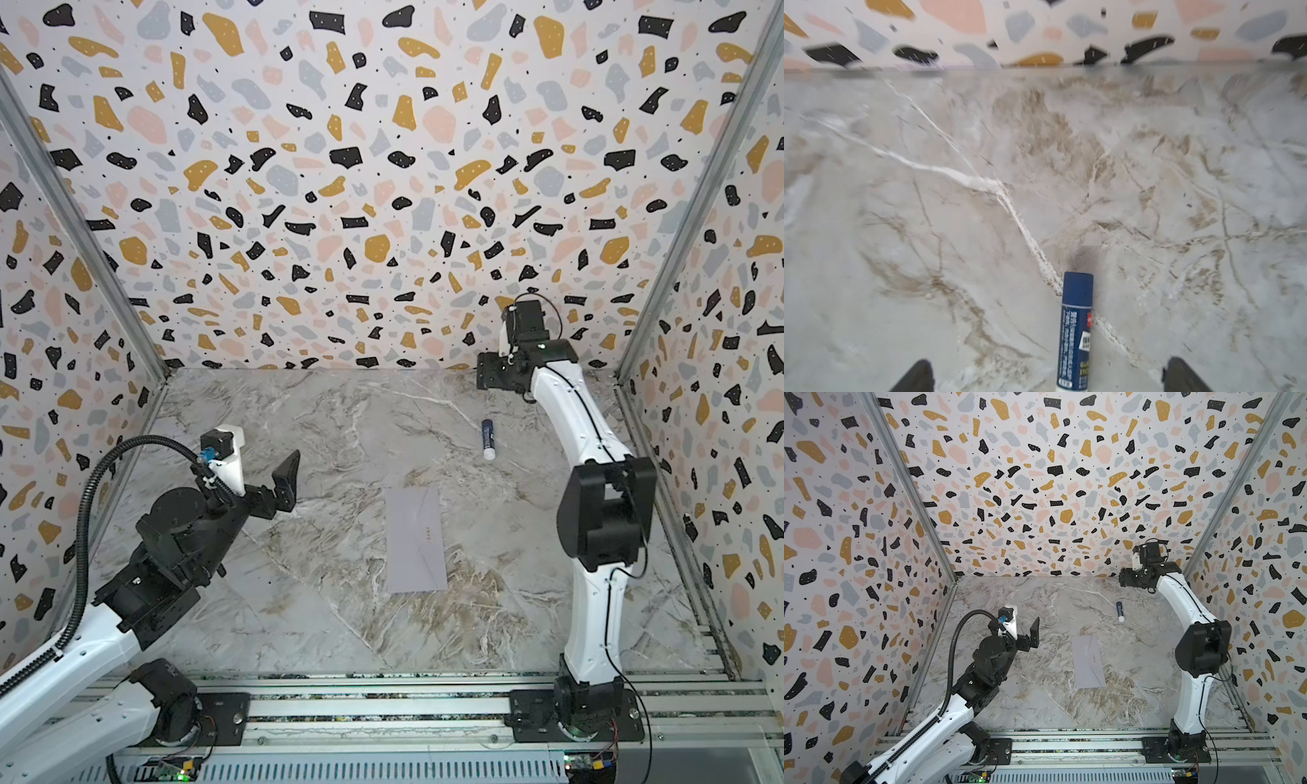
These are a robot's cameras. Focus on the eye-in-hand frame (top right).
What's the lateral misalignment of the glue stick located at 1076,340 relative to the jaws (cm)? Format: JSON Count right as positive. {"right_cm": 2.3}
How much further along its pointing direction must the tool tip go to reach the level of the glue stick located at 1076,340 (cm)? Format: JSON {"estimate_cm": 11.4}
